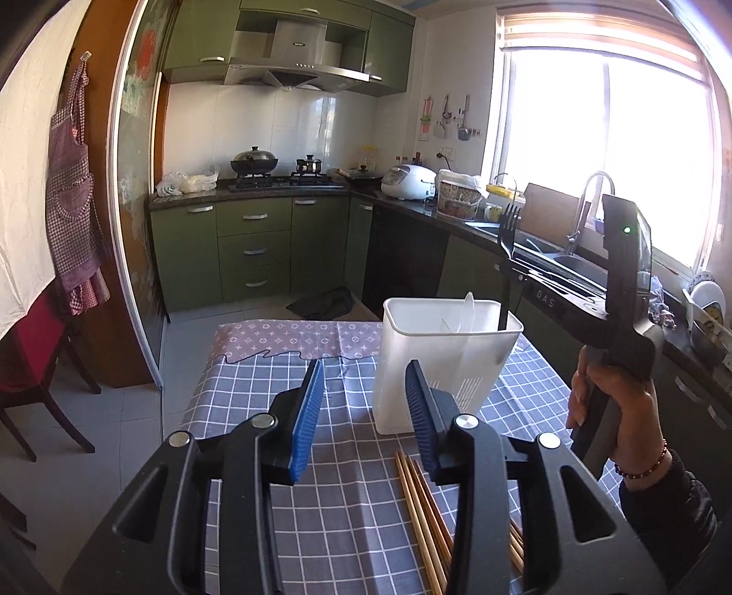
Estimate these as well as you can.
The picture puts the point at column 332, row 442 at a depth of 30 cm.
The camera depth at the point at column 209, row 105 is 142 cm.
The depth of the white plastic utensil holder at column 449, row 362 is 26 cm.
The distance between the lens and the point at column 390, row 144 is 201 cm.
